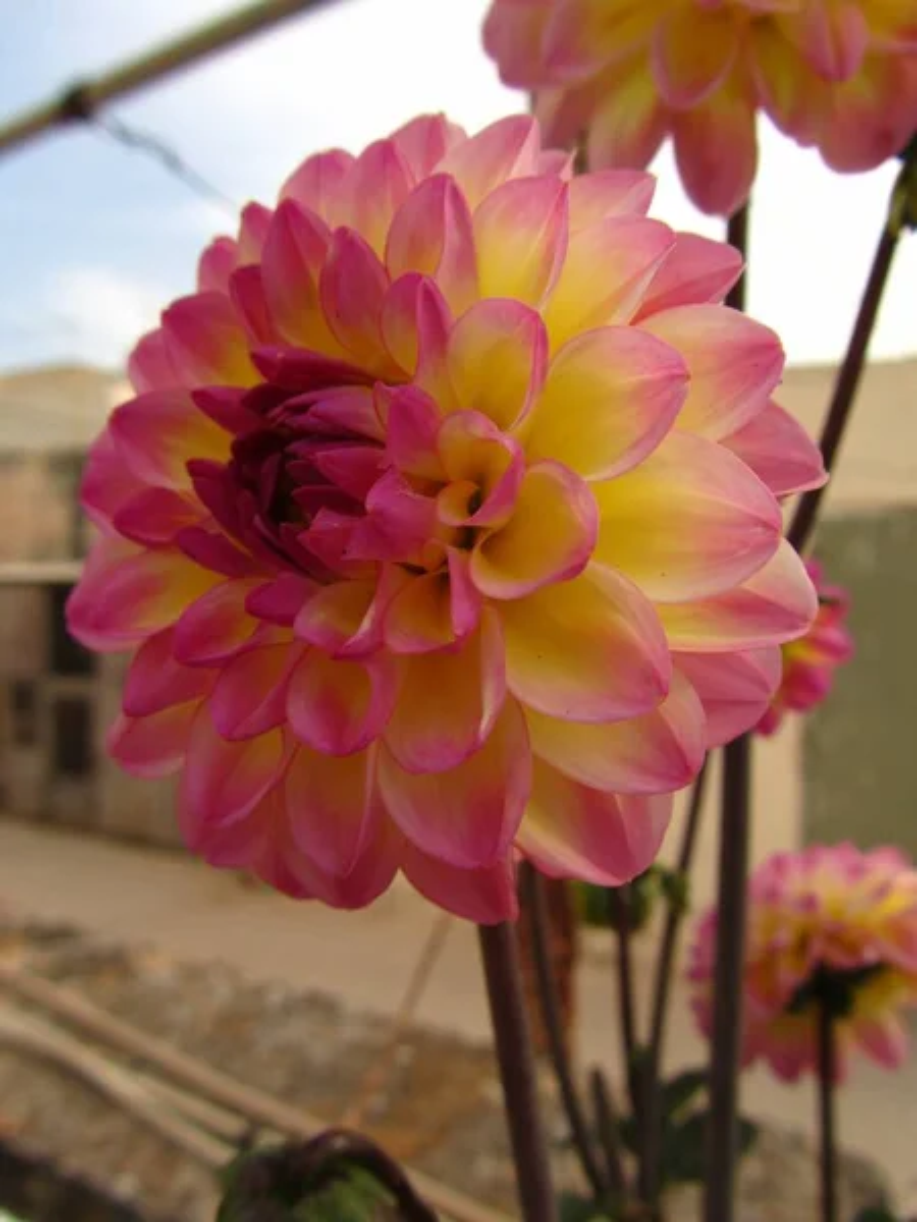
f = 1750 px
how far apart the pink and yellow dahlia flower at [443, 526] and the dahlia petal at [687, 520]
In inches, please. 1.3 in
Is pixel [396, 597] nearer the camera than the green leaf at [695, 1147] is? yes
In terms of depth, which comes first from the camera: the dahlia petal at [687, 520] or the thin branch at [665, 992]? the dahlia petal
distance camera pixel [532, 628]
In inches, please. 9.3 in
